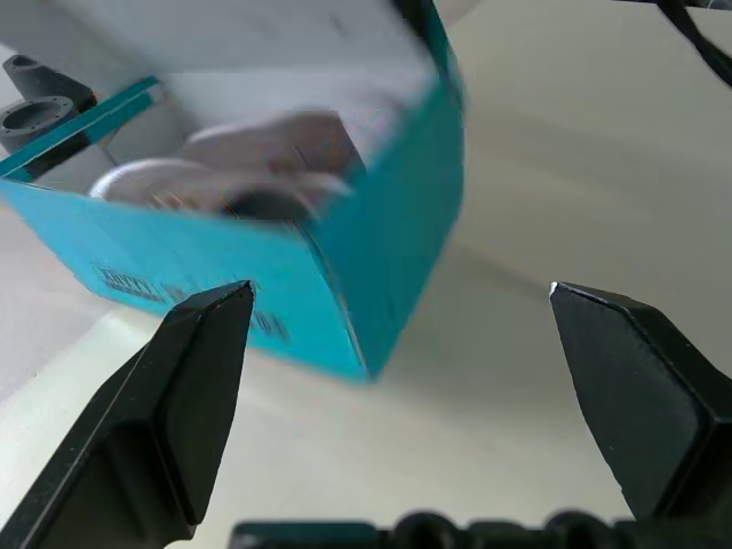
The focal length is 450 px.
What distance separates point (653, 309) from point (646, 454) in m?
0.02

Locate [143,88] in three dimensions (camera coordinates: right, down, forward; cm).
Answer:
(-13.0, -11.0, 26.3)

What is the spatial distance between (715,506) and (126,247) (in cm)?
19.8

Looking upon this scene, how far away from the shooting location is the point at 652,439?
0.07 metres

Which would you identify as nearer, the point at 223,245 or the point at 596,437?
the point at 596,437

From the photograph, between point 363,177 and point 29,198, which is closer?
point 363,177

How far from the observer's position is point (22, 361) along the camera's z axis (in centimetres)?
22.4

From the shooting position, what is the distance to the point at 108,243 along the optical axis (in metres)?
0.19

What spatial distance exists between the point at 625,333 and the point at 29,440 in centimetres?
23.5

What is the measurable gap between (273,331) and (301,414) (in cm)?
3.9

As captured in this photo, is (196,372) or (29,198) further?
(29,198)

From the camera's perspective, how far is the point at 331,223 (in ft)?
0.44

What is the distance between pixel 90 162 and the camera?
9.40 inches

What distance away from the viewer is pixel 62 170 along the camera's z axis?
0.23 meters

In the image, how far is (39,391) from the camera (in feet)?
0.70

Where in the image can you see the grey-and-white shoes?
(257, 170)

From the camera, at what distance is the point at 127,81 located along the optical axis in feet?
0.92

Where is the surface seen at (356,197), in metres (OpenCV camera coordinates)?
(-0.003, -0.025, 0.143)
